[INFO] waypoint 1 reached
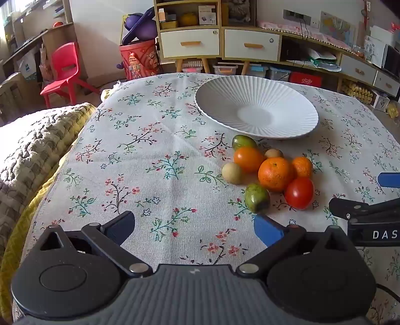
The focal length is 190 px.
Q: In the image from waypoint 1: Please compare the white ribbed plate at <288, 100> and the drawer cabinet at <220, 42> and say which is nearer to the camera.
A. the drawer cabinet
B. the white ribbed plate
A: B
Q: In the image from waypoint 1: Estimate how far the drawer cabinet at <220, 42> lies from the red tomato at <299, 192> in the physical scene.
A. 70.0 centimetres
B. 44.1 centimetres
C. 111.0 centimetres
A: C
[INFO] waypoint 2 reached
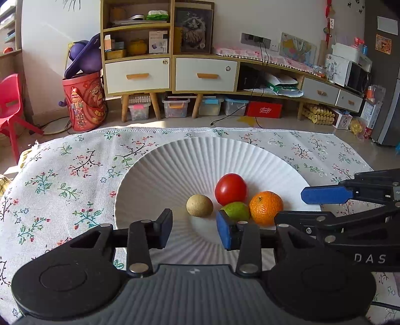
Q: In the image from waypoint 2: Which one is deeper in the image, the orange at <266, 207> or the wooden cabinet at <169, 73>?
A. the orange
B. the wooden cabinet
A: B
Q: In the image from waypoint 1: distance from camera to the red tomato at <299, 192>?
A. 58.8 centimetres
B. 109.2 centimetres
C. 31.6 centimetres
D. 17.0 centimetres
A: D
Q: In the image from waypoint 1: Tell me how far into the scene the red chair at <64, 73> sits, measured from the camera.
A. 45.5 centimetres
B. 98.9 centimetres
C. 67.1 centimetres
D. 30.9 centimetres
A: B
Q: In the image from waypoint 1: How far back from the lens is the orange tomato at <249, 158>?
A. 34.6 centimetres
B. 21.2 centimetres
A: B
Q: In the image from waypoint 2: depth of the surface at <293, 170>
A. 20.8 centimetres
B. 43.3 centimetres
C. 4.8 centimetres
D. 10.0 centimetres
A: A
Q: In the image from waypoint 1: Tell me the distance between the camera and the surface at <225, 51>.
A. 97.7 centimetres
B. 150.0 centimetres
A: A
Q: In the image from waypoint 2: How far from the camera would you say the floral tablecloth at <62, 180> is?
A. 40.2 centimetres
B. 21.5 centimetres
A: B
